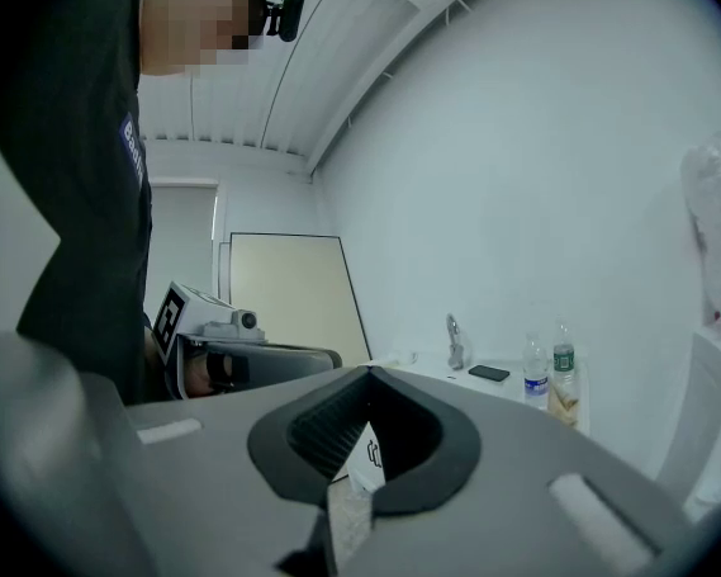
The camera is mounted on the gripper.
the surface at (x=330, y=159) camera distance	1.83 metres.
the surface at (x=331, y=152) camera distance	1.81 metres.
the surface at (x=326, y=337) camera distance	1.37 metres.
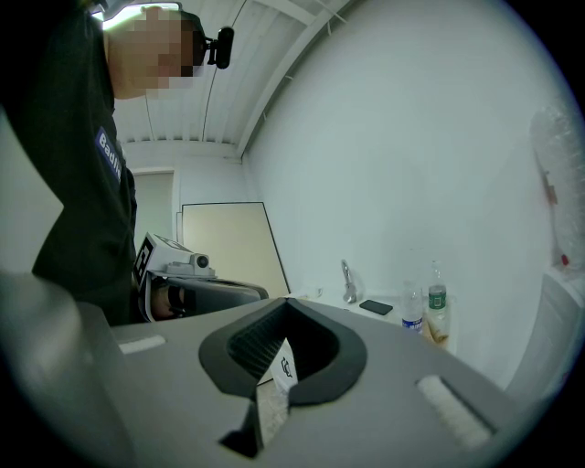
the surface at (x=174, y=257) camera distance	0.14 metres.
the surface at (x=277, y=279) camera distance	1.36 metres.
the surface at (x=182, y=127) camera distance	1.30 metres.
